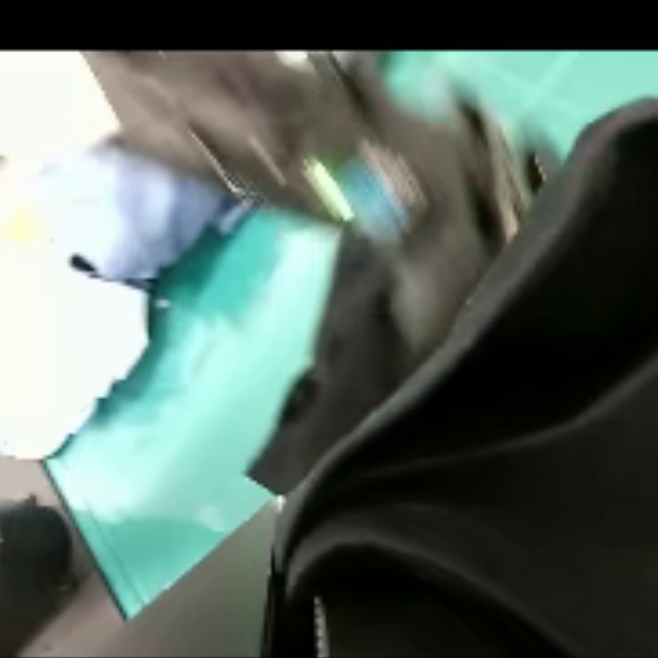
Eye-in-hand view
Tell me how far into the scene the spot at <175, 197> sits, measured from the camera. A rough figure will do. approximately 0.70 m
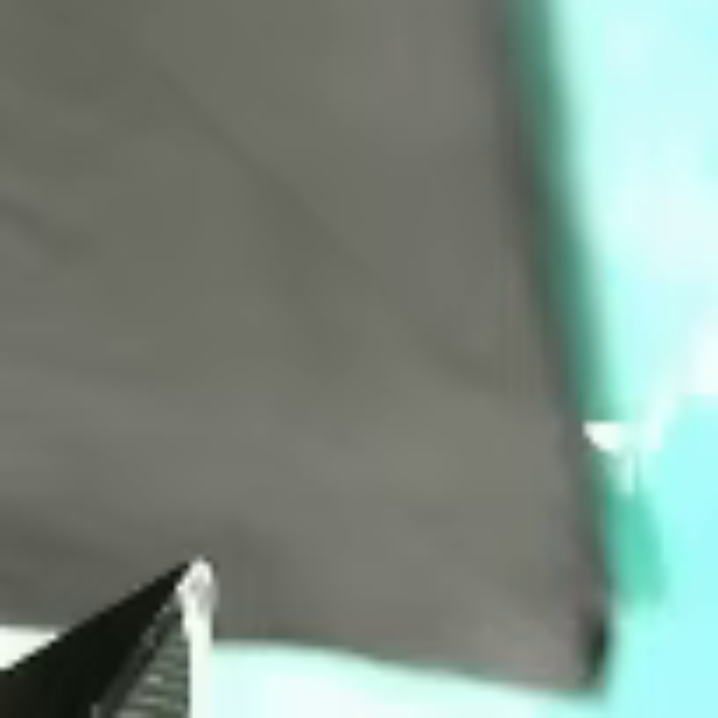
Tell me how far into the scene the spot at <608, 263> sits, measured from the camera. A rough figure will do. approximately 0.25 m
